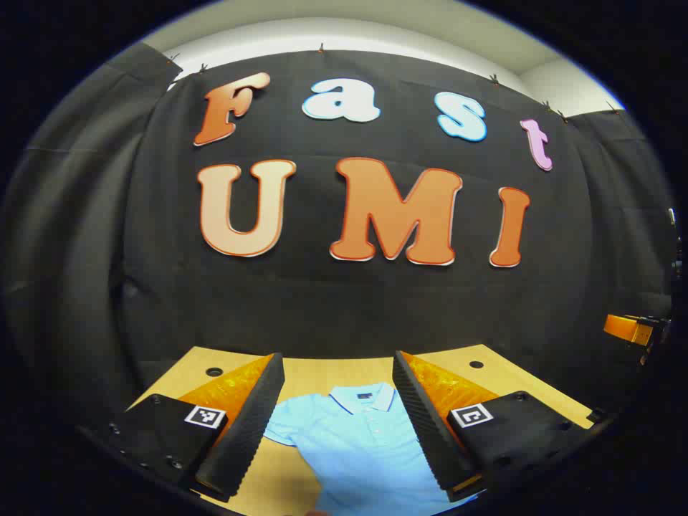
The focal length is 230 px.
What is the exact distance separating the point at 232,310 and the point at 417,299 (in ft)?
1.914

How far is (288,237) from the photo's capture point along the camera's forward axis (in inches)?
24.87

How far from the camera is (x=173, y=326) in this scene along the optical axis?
623 mm

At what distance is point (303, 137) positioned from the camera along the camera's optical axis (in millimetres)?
588

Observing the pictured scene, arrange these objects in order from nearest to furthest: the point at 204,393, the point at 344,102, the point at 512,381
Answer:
1. the point at 204,393
2. the point at 512,381
3. the point at 344,102

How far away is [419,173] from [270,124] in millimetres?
490

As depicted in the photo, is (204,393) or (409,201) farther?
(409,201)

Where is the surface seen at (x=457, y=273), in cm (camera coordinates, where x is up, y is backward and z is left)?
(-5.2, -64.5, -35.0)

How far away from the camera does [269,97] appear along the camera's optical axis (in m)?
0.567

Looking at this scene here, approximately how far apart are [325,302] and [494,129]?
2.986 ft

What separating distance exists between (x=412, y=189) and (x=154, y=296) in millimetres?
915

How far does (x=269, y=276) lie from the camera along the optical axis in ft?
2.128

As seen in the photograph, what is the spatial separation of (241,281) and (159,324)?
1.279 ft

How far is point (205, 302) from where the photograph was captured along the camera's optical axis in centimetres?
65.3

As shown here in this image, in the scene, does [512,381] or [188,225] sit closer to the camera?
[512,381]

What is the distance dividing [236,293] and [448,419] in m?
0.701

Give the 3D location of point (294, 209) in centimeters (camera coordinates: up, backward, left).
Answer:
(15.5, -61.9, 13.9)

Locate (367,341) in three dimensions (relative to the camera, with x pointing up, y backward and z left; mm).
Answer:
(-300, -682, -75)

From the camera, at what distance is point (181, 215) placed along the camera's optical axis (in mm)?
623

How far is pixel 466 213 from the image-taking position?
61.5cm

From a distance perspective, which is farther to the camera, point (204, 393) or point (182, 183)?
point (182, 183)

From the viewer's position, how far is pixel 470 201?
61.0 cm

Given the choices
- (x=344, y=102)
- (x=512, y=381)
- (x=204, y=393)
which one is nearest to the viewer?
(x=204, y=393)
